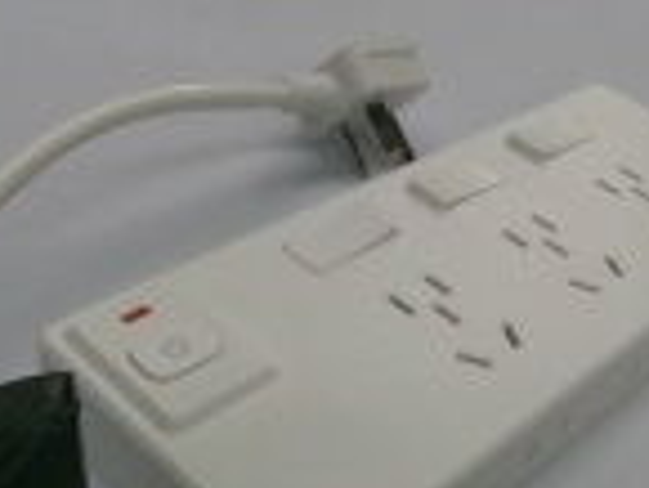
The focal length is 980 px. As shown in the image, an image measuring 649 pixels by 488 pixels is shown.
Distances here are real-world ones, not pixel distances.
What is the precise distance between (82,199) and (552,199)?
0.135 m

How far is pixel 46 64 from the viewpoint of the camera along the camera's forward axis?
13.88 inches

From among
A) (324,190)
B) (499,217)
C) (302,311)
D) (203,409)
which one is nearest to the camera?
(203,409)

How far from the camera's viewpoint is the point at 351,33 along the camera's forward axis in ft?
1.313

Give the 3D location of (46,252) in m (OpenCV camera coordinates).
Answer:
(-0.074, 0.003, 0.271)

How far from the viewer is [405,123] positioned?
0.348 meters

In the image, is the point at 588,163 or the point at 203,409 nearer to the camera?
the point at 203,409

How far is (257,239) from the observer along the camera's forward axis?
24.4 centimetres

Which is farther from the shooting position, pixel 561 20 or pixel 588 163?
pixel 561 20

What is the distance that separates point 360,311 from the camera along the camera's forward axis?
0.742 feet

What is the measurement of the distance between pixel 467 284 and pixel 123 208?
10.9cm

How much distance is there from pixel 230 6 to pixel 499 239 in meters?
0.197

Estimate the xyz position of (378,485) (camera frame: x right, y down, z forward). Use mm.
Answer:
(11, 47, 186)

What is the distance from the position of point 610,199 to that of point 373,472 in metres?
0.128

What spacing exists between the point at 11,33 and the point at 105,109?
13.8 centimetres

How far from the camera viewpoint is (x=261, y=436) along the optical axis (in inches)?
7.64

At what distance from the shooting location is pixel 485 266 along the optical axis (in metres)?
0.245

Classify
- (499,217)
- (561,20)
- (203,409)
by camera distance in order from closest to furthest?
(203,409) → (499,217) → (561,20)

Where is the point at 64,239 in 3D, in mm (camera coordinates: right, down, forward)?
(-71, 0, 276)

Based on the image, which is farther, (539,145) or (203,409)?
(539,145)

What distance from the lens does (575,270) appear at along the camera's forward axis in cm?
24.7

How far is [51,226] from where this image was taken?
0.280 metres

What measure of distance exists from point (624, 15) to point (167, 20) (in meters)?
0.205
